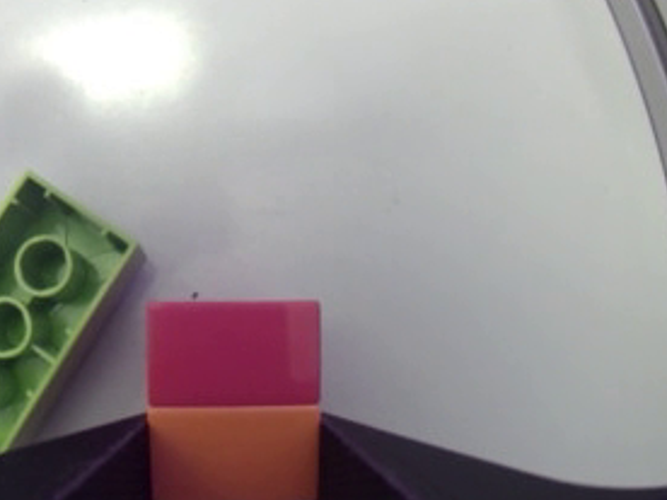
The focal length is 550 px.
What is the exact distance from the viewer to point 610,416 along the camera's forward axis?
0.501ft

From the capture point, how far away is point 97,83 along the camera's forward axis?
0.134 m

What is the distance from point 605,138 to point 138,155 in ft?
0.488

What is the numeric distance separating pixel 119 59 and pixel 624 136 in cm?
16.6

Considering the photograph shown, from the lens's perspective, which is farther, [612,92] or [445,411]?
[612,92]

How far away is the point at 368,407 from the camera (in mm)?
136

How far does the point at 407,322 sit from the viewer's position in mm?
142

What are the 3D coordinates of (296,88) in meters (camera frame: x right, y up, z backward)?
(-0.009, 0.044, -0.146)

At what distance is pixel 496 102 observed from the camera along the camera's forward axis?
16.1 centimetres

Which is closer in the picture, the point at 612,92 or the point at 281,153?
the point at 281,153

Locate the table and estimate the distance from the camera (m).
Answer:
[327,105], 0.147 m

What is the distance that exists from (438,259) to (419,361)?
0.090 feet

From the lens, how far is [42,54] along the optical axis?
0.132 meters

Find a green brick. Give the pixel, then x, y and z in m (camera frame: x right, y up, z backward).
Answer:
(18, 322), at (-0.070, -0.016, -0.107)

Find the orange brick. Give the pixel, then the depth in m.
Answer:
(235, 474), 0.098 m

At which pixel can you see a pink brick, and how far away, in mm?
[235,351], 106 mm

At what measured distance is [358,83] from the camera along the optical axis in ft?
0.495

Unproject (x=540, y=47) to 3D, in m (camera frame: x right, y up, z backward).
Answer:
(0.073, 0.068, -0.170)

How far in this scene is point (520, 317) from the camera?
0.150 m

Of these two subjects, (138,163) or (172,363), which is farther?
(138,163)

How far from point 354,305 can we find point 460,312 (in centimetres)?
3.0
